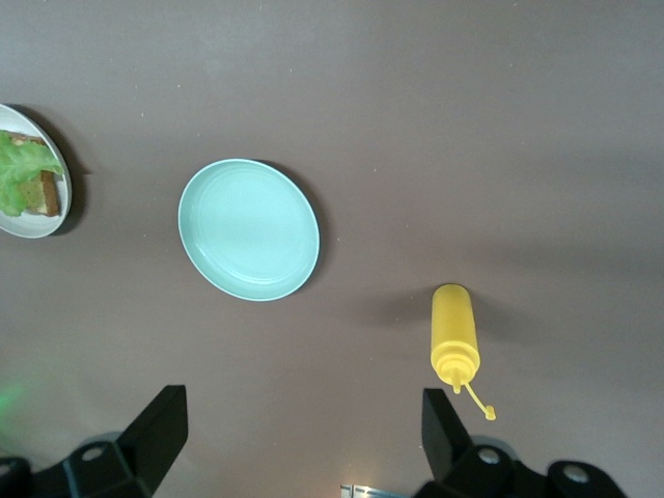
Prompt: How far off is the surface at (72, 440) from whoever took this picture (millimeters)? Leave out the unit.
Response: 835

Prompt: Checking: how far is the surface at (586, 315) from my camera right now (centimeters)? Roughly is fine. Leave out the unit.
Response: 49

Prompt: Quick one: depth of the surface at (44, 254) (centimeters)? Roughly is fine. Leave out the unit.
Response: 66

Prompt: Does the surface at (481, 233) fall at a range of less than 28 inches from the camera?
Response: yes

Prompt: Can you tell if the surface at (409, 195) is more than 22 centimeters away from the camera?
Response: yes

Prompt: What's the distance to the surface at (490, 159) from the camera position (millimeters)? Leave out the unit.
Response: 450

